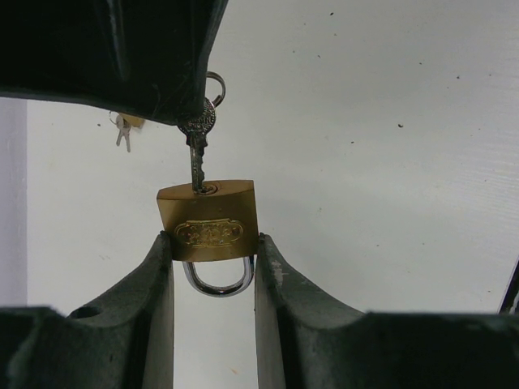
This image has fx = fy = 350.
Measured from the camera, the closer of the small key @ <122, 125> and the padlock @ <211, 219> is the padlock.
To grasp the padlock @ <211, 219>, the gripper must open about 3.5 centimeters.
